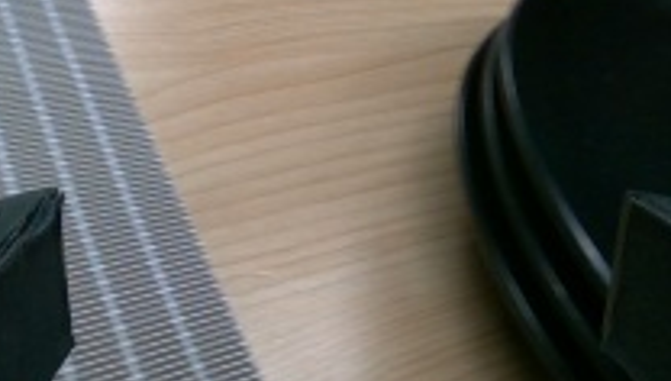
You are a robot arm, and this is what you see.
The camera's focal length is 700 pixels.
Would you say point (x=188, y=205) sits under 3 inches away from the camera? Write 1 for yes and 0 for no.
0

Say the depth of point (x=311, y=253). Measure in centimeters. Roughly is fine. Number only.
18

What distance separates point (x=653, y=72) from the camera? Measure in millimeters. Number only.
243

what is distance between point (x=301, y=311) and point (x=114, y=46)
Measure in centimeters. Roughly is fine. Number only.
10

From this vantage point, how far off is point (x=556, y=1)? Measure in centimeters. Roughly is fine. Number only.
22

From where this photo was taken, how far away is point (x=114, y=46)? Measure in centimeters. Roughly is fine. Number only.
20

